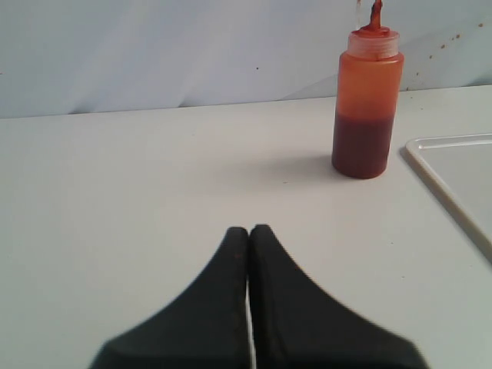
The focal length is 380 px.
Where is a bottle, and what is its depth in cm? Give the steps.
Pixel: (367, 108)
Edges: (338, 85), (397, 93)
Size in pixels = √((397 - 338)² + (93 - 85)²) = 60 px
Real size ≈ 6.4 cm
Depth = focal length · real size / size in pixels = 380 · 6.4 / 60 = 40.5 cm
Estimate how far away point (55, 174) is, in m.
0.505
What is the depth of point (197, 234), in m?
0.388
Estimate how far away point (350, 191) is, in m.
0.441
